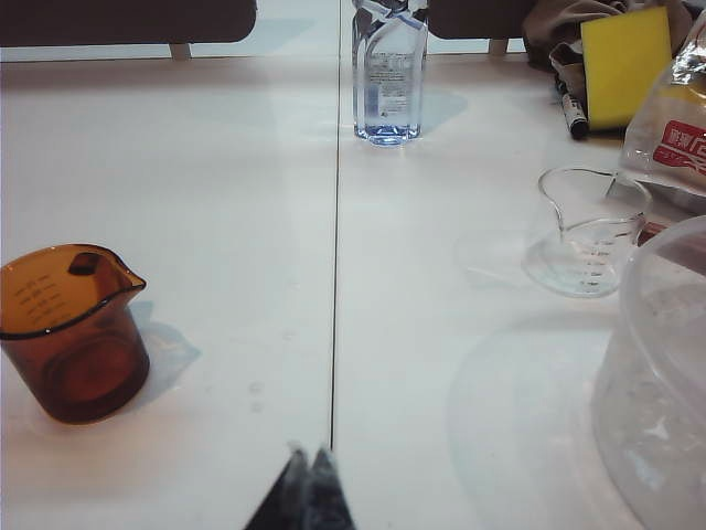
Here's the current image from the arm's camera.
How much further from the camera does the point at (575,255) appear to be than the point at (321,505)?

20.8cm

How much further from the camera does the point at (23,98) appear to be than the point at (651,509)?

35.5cm

How much further from the camera does the point at (539,107) appear to be than the point at (420,42)?

10.7cm

Range to the point at (269,126)?

48.0cm

Give me the direct distance from the point at (539,107) to the point at (269,126).

27.2cm

I want to know how far the point at (575,255) is from the point at (420,42).

22.1cm

